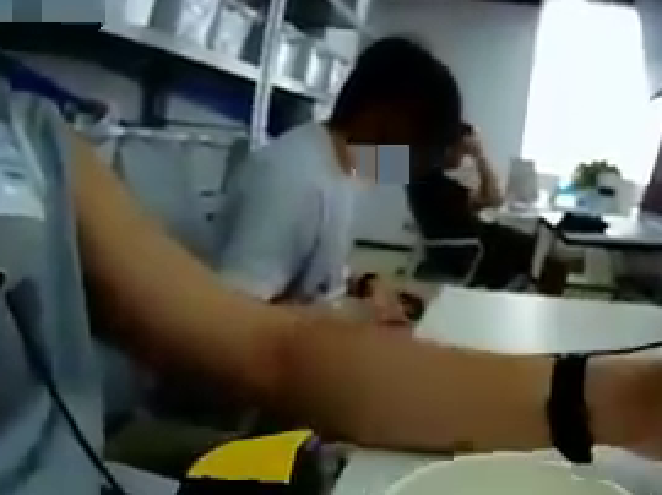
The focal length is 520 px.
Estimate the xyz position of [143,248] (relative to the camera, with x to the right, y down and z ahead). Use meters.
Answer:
(-0.151, 0.003, 0.393)

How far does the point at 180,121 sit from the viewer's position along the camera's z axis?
8.624ft

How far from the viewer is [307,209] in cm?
96.1

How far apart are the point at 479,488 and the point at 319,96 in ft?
9.821

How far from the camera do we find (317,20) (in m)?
3.212

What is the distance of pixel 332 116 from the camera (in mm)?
1055

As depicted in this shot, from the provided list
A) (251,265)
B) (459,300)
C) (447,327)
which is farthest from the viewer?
(251,265)

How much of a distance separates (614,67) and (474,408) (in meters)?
4.823

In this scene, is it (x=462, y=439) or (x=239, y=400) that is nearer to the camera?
(x=462, y=439)

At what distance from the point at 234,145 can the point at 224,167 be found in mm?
114

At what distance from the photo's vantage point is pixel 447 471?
137 millimetres

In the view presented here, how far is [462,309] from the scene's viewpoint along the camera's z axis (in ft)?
2.331

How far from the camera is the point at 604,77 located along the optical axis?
4115 mm

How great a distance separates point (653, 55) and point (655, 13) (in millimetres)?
119

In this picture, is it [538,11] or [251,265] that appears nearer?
[251,265]

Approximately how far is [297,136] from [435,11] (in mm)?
4315

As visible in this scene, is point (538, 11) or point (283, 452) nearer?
point (283, 452)

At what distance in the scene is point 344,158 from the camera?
3.422 feet

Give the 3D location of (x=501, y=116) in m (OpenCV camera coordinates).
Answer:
(1.551, -1.229, 4.534)

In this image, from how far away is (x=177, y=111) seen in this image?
257.2 cm

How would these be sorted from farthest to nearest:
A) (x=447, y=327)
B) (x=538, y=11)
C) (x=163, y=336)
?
(x=538, y=11)
(x=447, y=327)
(x=163, y=336)

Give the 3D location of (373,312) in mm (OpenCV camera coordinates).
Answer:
(88, 136, 1093)

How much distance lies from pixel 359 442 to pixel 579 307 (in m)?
0.520
